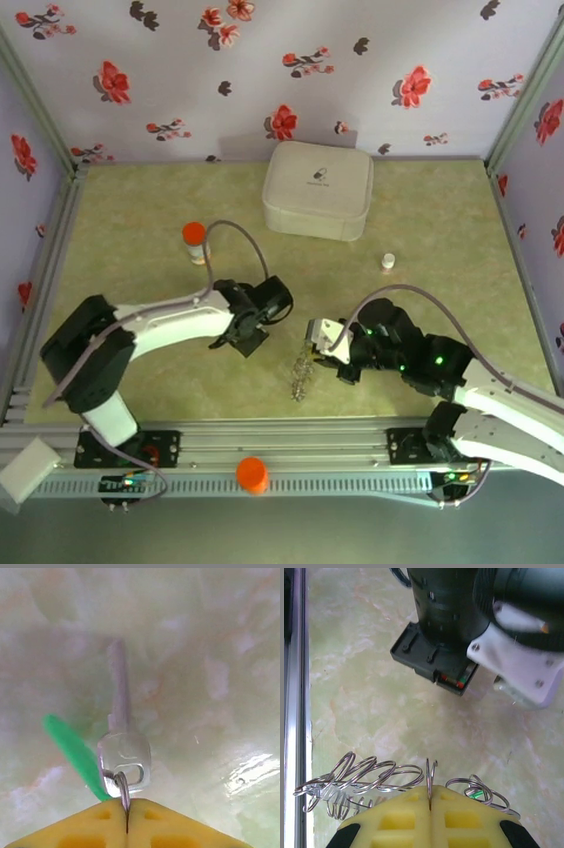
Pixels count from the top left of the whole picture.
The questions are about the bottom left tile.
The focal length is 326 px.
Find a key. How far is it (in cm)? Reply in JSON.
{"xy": [124, 745], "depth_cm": 11.3}
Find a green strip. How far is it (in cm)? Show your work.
Pixel: (73, 753)
Edge pixels: (70, 762), (90, 748)
Size in the image = √((90 - 70)² + (762 - 748)²) = 24 px
Physical size ≈ 1.0 cm
Distance from the camera = focal length · physical size / size in the image = 326 · 1.0 / 24 = 13.6 cm
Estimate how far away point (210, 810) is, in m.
0.125
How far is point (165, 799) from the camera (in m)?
0.129
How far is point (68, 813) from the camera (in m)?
0.145
